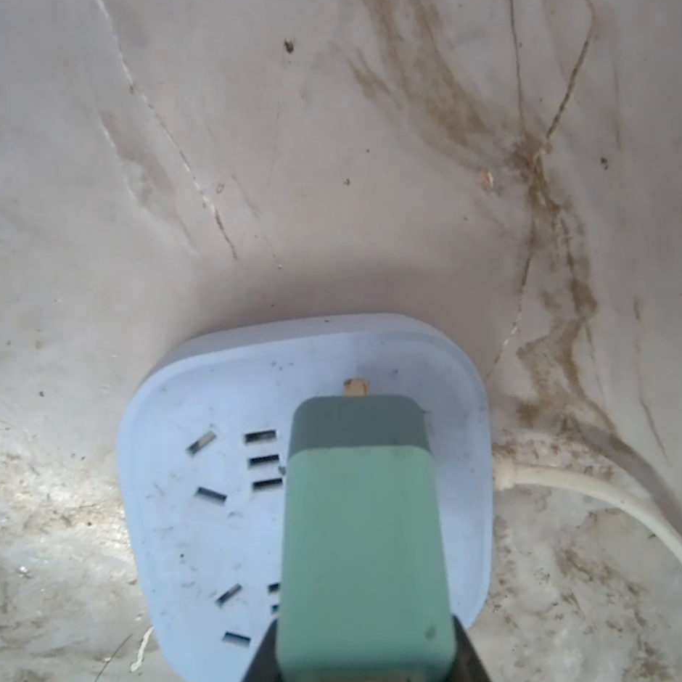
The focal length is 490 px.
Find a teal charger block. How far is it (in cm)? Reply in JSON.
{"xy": [364, 633], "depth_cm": 6.8}
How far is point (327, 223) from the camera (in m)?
0.14
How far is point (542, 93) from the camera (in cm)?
14.2
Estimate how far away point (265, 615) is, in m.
0.14
